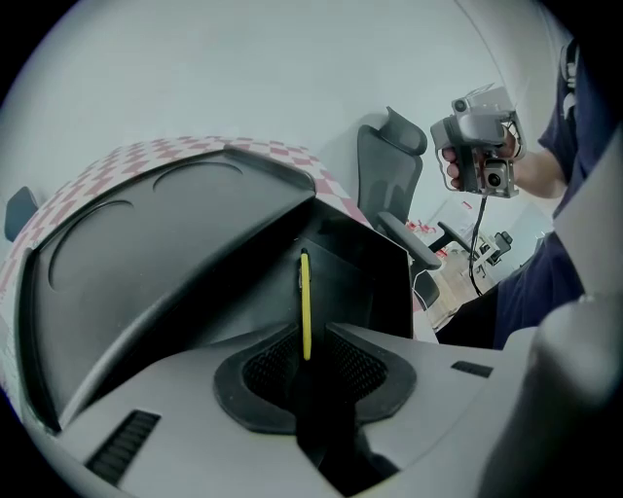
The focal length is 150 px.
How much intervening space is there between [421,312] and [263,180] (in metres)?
0.247

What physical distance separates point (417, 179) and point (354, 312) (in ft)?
3.107

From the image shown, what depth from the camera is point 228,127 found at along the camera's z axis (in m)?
0.479

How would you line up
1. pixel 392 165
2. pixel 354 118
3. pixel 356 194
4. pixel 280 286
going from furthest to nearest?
pixel 356 194
pixel 392 165
pixel 354 118
pixel 280 286

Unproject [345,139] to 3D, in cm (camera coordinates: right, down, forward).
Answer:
(17.3, -56.0, 63.8)

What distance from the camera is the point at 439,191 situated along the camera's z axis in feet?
3.023

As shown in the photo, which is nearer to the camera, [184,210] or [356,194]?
[184,210]

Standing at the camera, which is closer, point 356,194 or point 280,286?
point 280,286

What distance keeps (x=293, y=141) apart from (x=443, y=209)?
1.403 m

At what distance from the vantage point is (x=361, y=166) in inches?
23.04

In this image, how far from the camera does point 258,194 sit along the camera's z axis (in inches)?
4.29

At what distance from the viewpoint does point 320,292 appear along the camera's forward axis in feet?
0.460

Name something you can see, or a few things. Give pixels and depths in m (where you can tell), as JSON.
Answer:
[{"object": "yellow stick", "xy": [306, 291]}, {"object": "open black box", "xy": [361, 280], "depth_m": 0.165}]

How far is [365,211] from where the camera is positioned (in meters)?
0.670

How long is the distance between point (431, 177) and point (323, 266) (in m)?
1.218

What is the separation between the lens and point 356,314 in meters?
0.135

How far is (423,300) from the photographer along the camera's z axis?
58.1 centimetres

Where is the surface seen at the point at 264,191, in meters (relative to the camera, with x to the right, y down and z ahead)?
(-0.039, -0.048, 0.114)
